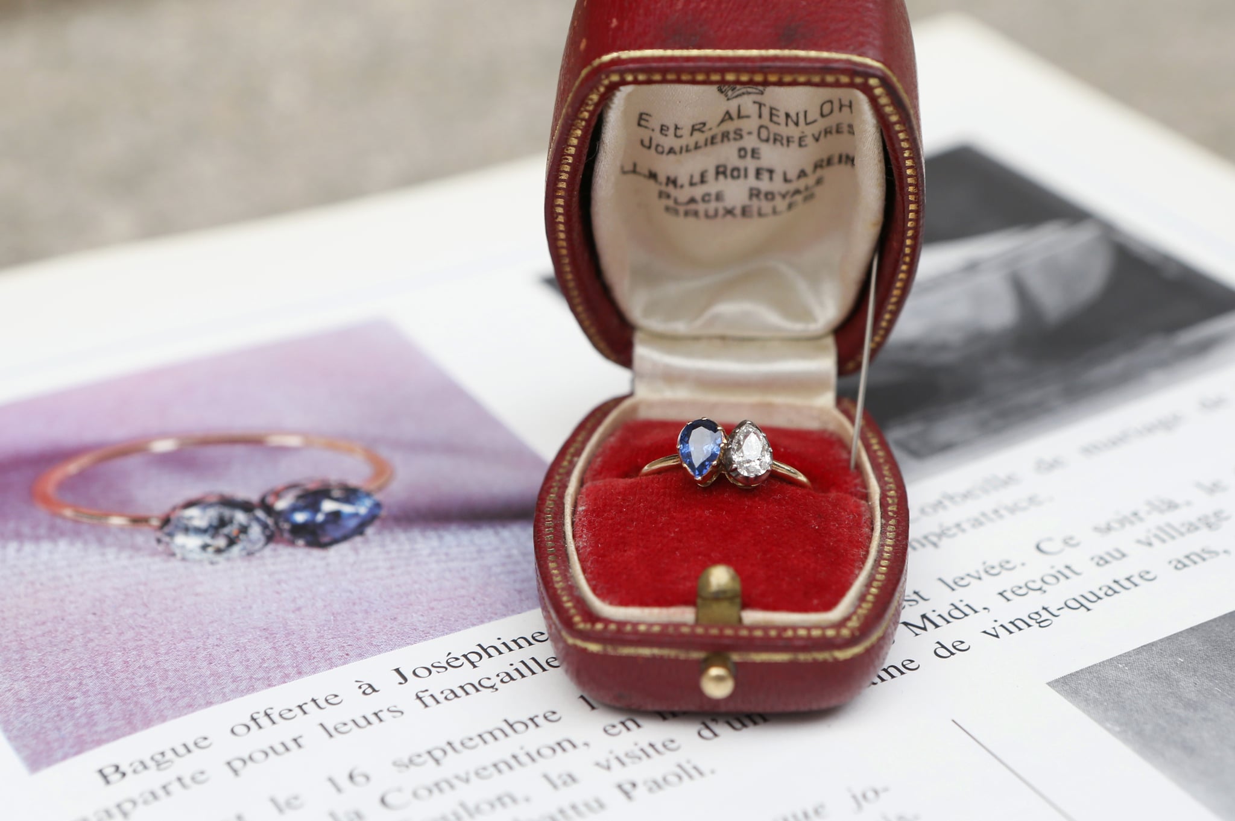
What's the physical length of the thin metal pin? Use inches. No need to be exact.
1 inch
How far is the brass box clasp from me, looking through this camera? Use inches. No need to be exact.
8 inches
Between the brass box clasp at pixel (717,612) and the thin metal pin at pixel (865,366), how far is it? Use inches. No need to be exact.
2 inches
